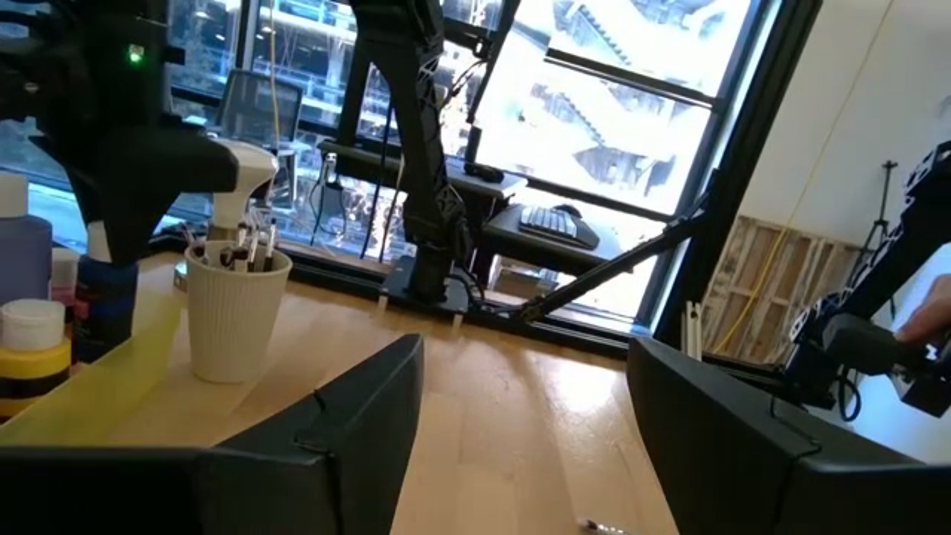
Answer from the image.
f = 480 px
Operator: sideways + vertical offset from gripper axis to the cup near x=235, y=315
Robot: Left 21.2 cm / down 11.2 cm.
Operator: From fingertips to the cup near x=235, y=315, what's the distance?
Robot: 35.3 cm.
